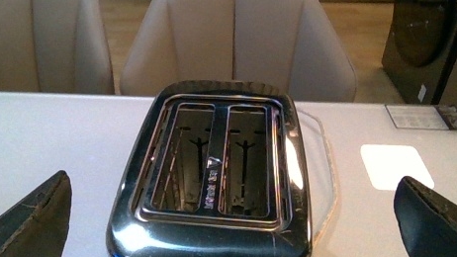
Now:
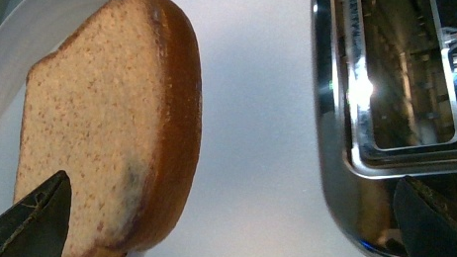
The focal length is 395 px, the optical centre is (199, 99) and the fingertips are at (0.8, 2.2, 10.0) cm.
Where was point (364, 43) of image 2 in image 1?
[164, 157]
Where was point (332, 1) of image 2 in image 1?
[156, 127]
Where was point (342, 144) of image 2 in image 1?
[131, 201]
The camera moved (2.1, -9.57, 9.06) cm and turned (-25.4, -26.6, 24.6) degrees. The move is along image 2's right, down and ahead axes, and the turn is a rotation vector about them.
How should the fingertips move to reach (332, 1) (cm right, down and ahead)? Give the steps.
Match in image 1: (156, 127)
Lens distortion: small
Without the rotation = (156, 127) rotated by (25.4, 26.6, -24.6) degrees = (322, -83)
Shift in y = -83 − 1 = -84 px
Pixels from centre = -83 − 99 = -182 px
Depth = (focal length × move down − pixels from centre × move ahead) / shift = (395 × (-9.57) − (-182) × 9.06) / (-84) = (-3780.15 − (-1648.92)) / (-84) = -2131.23 / (-84) = 25.4 cm
Right of the camera = (x − centre x) × depth / focal length = (332 − 199) × 25.4 / 395 = 8.6 cm
Down from the camera = (y − centre y) × depth / focal length = (1 − 99) × 25.4 / 395 = -6.3 cm
Offset = (right, down, depth) − fingertips = (8.6, -6.3, 25.4) − (0.8, 2.2, 10.0) = (7.8, -8.5, 15.4) cm
Between the fingers? no
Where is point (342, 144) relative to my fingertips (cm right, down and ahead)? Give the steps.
Match in image 1: (131, 201)
Lens distortion: small
Without the rotation = (131, 201) rotated by (25.4, 26.6, -24.6) degrees = (327, 4)
Shift in y = 4 − 144 = -140 px
Pixels from centre = 4 − 99 = -95 px
Depth = (focal length × move down − pixels from centre × move ahead) / shift = (395 × (-9.57) − (-95) × 9.06) / (-140) = (-3780.15 − (-860.7)) / (-140) = -2919.45 / (-140) = 20.9 cm
Right of the camera = (x − centre x) × depth / focal length = (342 − 199) × 20.9 / 395 = 7.6 cm
Down from the camera = (y − centre y) × depth / focal length = (144 − 99) × 20.9 / 395 = 2.4 cm
Offset = (right, down, depth) − fingertips = (7.6, 2.4, 20.9) − (0.8, 2.2, 10.0) = (6.8, 0.2, 10.9) cm
Between the fingers? no
